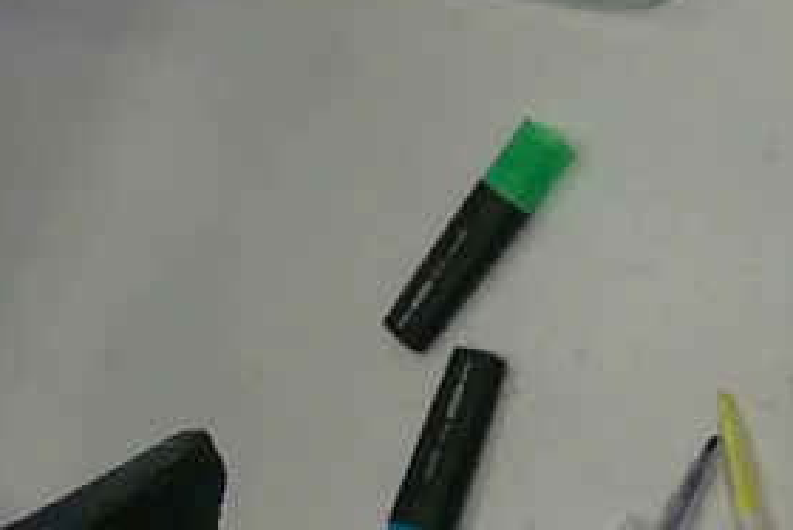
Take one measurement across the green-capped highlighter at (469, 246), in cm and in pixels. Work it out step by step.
Physical size ≈ 10.3 cm
Endpoints: (400, 339), (553, 135)
Size in the image = sqrt((553 - 400)^2 + (339 - 135)^2) = 255 px
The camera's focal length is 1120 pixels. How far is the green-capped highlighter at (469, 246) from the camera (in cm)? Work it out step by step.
Depth = focal length * physical size / size in the image = 1120 * 10.3 / 255 = 45.2 cm
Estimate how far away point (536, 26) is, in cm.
48.8
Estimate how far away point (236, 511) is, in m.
0.48
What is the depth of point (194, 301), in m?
0.53
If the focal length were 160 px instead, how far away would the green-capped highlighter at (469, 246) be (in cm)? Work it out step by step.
Depth = focal length * physical size / size in the image = 160 * 10.3 / 255 = 6.5 cm
